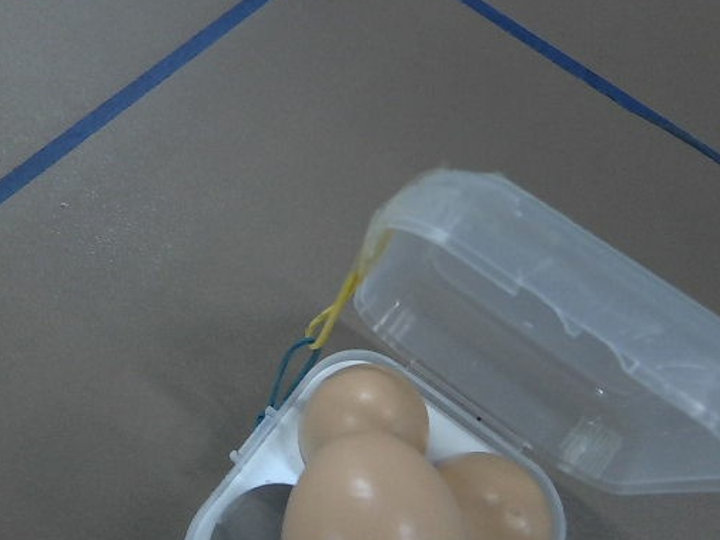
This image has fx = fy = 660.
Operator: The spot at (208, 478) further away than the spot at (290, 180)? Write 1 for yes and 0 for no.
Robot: 0
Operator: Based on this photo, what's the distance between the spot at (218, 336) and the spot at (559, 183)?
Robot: 18 centimeters
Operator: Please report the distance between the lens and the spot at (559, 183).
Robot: 33 centimeters
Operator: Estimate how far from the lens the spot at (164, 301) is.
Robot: 28 centimeters
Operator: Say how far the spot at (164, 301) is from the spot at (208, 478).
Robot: 7 centimeters
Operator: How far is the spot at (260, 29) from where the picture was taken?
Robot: 35 centimeters
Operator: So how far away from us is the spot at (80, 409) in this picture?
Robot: 25 centimeters
